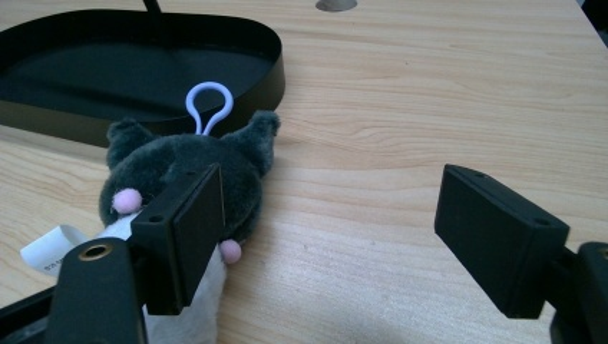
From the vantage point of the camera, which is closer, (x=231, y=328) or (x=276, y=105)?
(x=231, y=328)

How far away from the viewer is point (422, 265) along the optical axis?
0.470ft

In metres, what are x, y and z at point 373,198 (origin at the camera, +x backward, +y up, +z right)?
(-0.171, -0.015, 0.038)

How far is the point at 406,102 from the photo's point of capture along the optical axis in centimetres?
22.9

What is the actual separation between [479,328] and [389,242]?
49 millimetres

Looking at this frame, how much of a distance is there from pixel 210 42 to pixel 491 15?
289mm

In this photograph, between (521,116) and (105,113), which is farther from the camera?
(105,113)

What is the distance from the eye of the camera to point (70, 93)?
10.73 inches

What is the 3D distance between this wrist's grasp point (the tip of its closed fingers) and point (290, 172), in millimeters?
79

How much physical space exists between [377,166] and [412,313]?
85mm

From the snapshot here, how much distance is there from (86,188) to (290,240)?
0.445 ft

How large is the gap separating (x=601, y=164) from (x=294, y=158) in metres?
0.177

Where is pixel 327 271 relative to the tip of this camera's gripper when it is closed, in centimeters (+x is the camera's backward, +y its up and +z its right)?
(-3.2, -4.0, 0.2)

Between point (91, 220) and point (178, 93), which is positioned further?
point (178, 93)

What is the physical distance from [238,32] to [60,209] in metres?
0.203

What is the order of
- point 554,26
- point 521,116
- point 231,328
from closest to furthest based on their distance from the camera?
point 231,328
point 521,116
point 554,26

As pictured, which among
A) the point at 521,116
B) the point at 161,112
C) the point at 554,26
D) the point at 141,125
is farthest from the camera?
the point at 554,26

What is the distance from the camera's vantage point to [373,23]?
1.073 ft

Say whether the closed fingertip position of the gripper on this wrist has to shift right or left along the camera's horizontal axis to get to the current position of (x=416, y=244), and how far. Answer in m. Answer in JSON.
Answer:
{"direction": "right", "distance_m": 0.046}

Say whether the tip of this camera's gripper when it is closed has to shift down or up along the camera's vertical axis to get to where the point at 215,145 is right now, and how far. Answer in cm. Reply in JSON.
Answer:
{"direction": "up", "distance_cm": 1.8}

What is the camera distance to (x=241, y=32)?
11.29 inches

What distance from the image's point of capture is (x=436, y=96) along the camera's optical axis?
232 mm

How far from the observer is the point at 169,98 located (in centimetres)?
25.4

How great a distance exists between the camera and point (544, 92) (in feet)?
0.740

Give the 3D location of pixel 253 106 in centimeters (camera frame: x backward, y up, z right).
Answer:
(-20.8, 4.3, -3.4)

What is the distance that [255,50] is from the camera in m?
0.290

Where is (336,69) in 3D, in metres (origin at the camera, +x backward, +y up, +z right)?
(-0.268, 0.088, 0.028)
